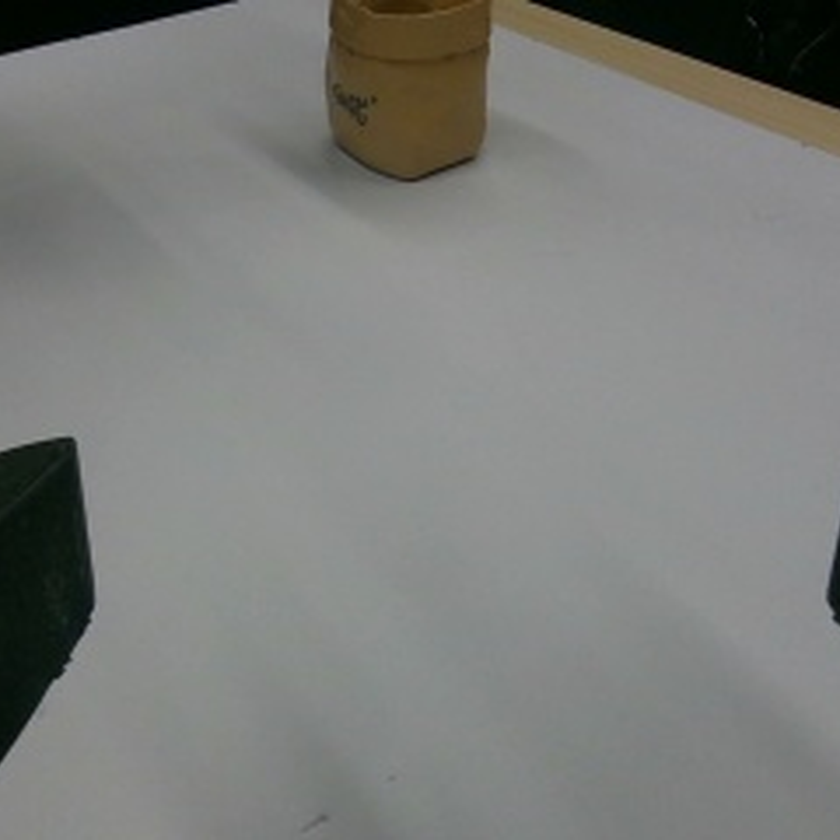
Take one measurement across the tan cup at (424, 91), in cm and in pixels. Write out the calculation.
Real size: about 7.4 cm
Opposite edges: (327, 91), (484, 91)
Apparent size = 484 - 327 = 157 px
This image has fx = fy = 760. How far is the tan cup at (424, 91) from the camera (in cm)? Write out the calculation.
Distance from the camera = focal length * real size / apparent size = 760 * 7.4 / 157 = 35.8 cm
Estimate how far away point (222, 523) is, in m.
0.23
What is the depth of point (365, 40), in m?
0.32
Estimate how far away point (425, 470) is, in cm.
23.7
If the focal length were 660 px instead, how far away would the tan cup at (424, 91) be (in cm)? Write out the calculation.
Distance from the camera = focal length * real size / apparent size = 660 * 7.4 / 157 = 31.1 cm
